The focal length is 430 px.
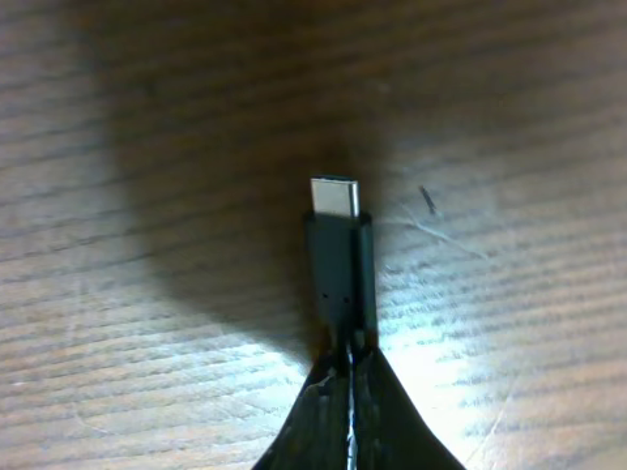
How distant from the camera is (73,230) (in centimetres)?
8.0

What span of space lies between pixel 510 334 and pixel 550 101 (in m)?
0.053

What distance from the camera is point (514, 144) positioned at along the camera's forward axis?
0.072 m

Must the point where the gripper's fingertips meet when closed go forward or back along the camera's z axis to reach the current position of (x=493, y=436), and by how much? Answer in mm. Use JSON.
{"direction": "forward", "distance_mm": 19}

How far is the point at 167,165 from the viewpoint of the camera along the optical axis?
0.241ft

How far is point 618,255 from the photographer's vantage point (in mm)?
84

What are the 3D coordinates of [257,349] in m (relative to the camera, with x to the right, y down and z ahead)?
(-0.012, 0.025, 0.095)

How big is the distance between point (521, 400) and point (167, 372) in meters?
0.088

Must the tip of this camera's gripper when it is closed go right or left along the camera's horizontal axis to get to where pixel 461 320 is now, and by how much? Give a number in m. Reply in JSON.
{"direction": "right", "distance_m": 0.028}

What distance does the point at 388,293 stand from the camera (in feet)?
0.288

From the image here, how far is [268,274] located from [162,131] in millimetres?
33

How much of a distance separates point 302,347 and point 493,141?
58mm

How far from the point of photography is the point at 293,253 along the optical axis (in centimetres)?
8.3

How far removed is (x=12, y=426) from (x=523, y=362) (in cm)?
12.5

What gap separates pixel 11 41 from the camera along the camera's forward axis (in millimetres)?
64

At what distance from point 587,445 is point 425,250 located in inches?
3.46

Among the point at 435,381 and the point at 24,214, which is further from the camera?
the point at 435,381

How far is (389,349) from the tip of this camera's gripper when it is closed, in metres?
0.015

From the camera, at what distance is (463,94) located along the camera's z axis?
6.8 cm

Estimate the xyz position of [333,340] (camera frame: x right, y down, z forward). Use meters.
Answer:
(0.004, 0.022, 0.090)

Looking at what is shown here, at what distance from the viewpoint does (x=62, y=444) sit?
111 mm

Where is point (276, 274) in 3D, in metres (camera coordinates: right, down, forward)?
(-0.007, 0.008, 0.085)

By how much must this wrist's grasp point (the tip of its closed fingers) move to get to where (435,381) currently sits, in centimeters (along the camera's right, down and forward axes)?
(2.5, 0.1, 0.7)

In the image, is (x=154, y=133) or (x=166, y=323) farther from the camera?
(x=166, y=323)
